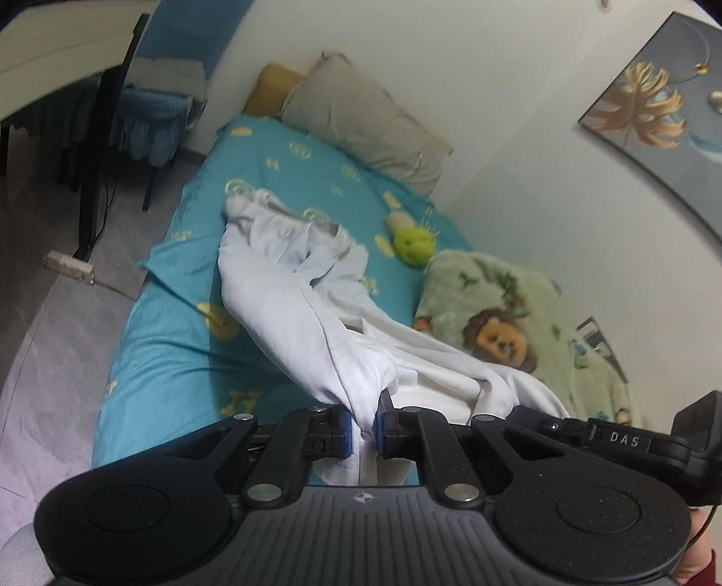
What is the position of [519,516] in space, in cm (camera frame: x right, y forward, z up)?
(2.9, 4.9, -3.7)

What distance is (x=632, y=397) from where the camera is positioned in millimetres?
631

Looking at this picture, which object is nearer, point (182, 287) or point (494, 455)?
point (494, 455)

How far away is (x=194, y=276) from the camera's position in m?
0.459

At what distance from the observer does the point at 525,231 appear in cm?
121.3

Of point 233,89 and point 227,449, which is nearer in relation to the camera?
point 227,449

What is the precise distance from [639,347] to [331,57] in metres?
1.397

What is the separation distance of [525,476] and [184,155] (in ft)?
5.197

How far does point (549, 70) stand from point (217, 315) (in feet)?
5.496

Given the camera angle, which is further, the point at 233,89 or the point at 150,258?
the point at 233,89

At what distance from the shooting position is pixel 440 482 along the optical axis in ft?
0.204

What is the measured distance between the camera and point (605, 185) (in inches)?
35.87

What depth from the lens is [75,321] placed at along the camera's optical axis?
2.055 feet

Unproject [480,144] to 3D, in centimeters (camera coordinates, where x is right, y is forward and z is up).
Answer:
(55.2, 138.0, 80.3)

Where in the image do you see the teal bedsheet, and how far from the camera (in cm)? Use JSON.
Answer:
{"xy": [176, 347], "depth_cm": 38.0}

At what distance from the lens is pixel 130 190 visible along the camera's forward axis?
94.9 cm

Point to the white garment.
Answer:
(289,297)

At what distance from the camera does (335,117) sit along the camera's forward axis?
1031 mm

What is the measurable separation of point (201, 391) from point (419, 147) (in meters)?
1.169
